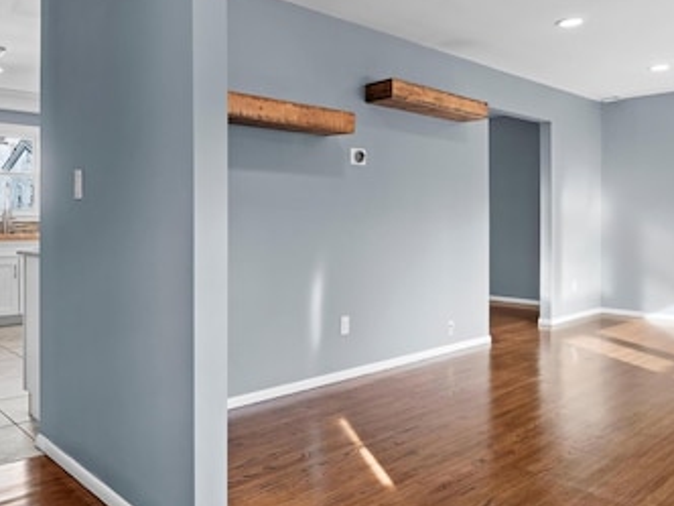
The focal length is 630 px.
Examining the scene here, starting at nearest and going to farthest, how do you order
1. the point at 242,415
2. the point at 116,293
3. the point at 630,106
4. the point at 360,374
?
the point at 116,293 < the point at 242,415 < the point at 360,374 < the point at 630,106

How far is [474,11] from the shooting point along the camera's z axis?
4.14m

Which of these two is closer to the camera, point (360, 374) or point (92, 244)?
point (92, 244)

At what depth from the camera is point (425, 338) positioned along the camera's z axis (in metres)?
5.04

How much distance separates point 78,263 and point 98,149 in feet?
1.74

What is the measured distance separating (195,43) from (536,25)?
3232 millimetres

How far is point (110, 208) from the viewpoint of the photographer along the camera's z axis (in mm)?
2439

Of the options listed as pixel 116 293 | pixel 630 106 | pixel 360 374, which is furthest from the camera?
pixel 630 106

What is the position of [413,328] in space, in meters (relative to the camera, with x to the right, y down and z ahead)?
(0.58, 0.57, 4.92)

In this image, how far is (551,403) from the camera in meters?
3.92

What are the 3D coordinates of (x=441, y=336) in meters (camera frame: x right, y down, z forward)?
(0.84, 0.67, 5.19)

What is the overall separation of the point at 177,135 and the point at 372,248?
2648mm

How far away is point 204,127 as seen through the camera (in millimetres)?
1984

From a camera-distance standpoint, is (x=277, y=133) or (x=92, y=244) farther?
(x=277, y=133)

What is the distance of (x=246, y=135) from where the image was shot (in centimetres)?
373

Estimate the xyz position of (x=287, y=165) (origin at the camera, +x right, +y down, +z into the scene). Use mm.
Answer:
(-320, -555, 3973)

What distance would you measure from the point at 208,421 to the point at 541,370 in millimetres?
3297

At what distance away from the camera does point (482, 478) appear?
9.19 feet

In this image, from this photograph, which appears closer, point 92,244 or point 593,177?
point 92,244

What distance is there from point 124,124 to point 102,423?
1.20 m

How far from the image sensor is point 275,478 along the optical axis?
277 centimetres

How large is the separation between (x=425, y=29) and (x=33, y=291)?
312 cm

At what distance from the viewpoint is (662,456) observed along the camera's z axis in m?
3.09
